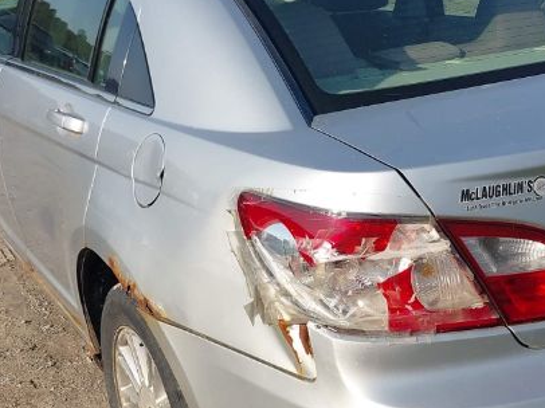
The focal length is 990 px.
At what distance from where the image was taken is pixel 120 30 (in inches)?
113

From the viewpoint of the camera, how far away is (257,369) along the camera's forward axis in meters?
2.07

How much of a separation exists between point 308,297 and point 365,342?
0.15 m

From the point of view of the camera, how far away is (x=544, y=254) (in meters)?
1.93

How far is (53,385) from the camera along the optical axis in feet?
12.4

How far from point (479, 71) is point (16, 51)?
74.4 inches

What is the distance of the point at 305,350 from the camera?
6.47 feet

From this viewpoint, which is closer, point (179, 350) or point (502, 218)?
point (502, 218)

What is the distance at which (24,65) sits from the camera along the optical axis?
3.57m

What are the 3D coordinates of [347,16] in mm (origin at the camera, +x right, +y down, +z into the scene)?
(199, -494, 2633)

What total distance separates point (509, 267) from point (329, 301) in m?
0.37

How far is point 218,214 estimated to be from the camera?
7.08 ft

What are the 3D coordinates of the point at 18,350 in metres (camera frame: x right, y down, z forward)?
(-1.01, 0.59, 4.07)

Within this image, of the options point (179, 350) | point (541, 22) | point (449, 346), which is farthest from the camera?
point (541, 22)

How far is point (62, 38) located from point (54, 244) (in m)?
0.67

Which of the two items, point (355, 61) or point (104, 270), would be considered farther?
point (104, 270)

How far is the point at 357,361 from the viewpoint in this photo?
6.26ft

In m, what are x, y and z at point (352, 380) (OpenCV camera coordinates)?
(0.16, 0.34, 1.91)

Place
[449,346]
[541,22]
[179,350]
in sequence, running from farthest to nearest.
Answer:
[541,22]
[179,350]
[449,346]

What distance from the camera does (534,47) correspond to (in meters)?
2.64

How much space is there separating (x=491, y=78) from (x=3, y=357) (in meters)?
2.45

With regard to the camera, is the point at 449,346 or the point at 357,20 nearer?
the point at 449,346

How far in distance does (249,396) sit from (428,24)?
1.19m
